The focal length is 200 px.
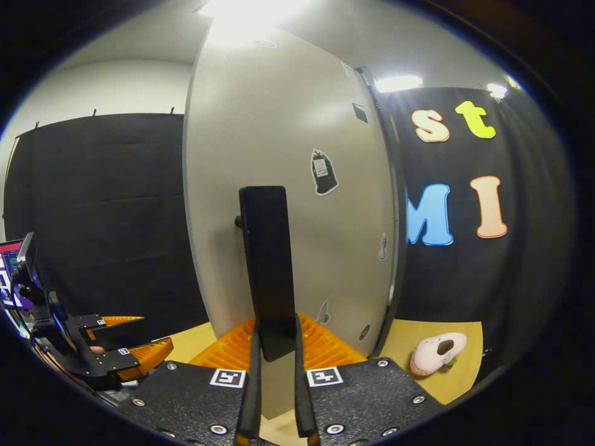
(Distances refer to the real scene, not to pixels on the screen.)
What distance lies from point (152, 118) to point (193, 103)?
2.868 feet

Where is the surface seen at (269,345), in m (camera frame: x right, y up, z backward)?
(-0.017, -0.096, -0.111)

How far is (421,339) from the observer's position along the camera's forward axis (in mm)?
491

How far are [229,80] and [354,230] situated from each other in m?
0.227

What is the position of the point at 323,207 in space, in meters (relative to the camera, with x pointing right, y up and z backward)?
(0.026, 0.018, -0.194)

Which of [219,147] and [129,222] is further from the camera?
[129,222]

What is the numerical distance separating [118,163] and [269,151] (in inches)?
31.34

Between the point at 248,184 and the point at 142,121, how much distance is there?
0.906 meters

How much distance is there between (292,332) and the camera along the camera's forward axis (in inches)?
4.77

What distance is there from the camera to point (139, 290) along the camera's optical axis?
0.560 m

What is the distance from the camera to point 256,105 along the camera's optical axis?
0.448 feet

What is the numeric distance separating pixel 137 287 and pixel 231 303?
2.510ft

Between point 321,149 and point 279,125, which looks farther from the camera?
point 321,149

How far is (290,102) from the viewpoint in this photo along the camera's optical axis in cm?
16.4

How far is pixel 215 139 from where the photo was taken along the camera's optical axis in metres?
0.113

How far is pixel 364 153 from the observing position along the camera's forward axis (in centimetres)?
26.6

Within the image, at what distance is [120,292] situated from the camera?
50.0cm

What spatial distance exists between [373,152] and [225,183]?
0.264 metres

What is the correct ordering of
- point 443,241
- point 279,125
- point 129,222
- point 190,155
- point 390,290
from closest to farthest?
point 190,155 < point 279,125 < point 390,290 < point 129,222 < point 443,241

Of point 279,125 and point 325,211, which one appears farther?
point 325,211

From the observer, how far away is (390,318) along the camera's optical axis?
1.245 feet

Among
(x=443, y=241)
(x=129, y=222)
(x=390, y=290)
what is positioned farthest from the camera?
(x=443, y=241)

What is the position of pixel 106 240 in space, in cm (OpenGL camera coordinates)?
(-71.7, -6.9, -48.2)
